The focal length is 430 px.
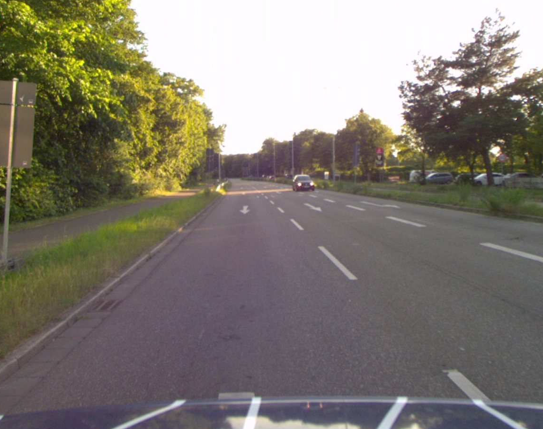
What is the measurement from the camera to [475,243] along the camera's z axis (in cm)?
982

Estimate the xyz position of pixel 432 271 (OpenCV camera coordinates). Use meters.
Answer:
(2.69, 0.93, 7.42)

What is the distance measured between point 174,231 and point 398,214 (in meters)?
8.84

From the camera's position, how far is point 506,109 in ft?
119

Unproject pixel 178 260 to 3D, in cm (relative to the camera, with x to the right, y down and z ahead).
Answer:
(-194, 92, 898)

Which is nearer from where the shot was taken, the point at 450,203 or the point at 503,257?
the point at 503,257

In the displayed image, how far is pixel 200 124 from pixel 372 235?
53.7 m

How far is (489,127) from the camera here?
34.5 m

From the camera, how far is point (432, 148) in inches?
1595

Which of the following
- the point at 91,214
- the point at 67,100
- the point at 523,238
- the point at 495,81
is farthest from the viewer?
the point at 495,81

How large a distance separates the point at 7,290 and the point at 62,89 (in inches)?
306

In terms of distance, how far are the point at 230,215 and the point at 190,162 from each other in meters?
33.2

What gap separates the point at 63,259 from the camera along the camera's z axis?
7.31 metres

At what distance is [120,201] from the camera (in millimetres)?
26177

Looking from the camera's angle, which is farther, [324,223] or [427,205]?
[427,205]

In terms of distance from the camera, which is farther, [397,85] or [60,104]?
[397,85]

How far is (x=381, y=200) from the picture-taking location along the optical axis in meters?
24.6

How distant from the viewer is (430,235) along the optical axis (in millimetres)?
11268

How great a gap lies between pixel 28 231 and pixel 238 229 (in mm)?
6204

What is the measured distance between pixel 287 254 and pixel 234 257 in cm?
112

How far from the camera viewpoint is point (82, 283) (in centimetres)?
620

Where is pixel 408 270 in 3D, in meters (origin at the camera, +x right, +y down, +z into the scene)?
(2.32, 0.92, 7.52)

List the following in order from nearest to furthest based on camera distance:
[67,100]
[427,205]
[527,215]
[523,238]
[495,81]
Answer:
[523,238] < [527,215] < [67,100] < [427,205] < [495,81]
